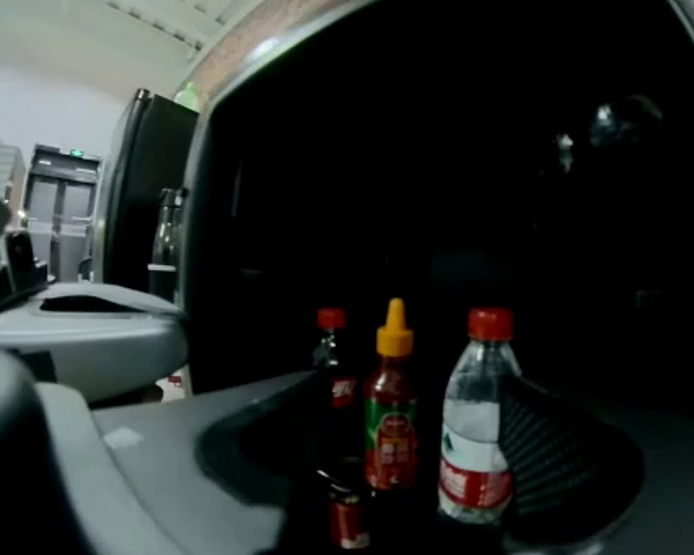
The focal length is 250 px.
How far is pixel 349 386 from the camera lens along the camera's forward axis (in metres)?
0.242

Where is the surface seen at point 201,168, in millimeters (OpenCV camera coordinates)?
(-135, -93, 203)

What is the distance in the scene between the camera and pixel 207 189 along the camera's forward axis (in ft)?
0.690

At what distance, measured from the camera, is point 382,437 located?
0.189 m

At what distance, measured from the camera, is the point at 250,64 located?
159 millimetres

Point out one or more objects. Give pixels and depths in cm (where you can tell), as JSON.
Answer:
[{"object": "dark bottle", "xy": [333, 368]}, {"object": "sauce bottle", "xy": [391, 415], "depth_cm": 18.6}, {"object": "clear water bottle", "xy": [474, 422]}]

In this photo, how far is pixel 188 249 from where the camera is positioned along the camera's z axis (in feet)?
0.675

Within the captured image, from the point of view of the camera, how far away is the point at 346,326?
0.839 feet

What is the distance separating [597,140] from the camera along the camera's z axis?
0.064 meters

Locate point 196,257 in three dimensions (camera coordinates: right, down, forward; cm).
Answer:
(-13.3, -1.5, 21.0)

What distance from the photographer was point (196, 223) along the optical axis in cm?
20.8

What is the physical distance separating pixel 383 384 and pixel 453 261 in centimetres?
25.0
